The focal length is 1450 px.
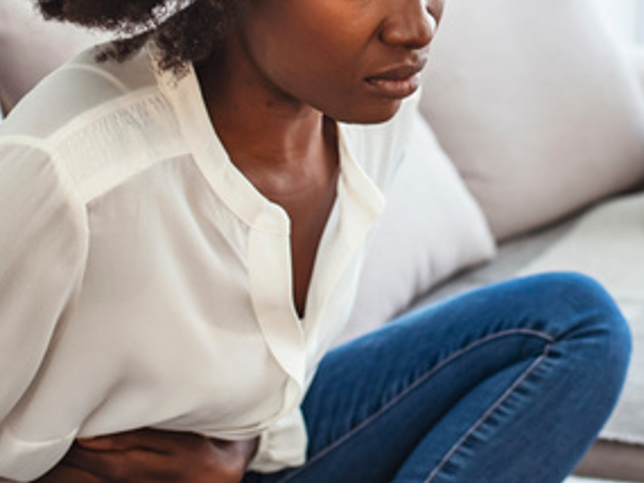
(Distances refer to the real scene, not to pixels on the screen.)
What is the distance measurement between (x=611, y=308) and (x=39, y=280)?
586 mm

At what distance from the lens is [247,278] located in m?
1.12

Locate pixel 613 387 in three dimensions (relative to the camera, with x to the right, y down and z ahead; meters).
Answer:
(0.27, 0.14, 1.35)

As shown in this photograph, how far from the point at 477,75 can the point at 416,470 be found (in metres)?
0.94

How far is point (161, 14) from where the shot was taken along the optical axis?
3.71ft

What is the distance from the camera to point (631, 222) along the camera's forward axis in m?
2.19

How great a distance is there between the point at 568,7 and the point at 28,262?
56.4 inches

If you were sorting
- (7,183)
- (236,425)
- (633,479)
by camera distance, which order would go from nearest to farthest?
1. (7,183)
2. (236,425)
3. (633,479)

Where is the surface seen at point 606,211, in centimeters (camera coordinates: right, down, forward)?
(44, -5, 224)

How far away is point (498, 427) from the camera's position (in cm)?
129

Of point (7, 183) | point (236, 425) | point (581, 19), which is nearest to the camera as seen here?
point (7, 183)

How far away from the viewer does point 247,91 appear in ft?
3.73

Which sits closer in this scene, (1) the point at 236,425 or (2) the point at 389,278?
(1) the point at 236,425

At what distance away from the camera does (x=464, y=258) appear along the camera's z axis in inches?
77.9

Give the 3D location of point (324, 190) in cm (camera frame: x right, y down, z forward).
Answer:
(0, -4, 124)

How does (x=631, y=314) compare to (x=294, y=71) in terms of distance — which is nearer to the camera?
(x=294, y=71)

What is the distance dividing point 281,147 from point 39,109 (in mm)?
212

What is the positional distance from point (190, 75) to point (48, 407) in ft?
0.87

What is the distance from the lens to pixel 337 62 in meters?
1.06

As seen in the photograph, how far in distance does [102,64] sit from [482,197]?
1086 millimetres

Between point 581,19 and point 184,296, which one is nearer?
point 184,296

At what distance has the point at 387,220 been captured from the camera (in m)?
1.80

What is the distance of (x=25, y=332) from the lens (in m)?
1.00
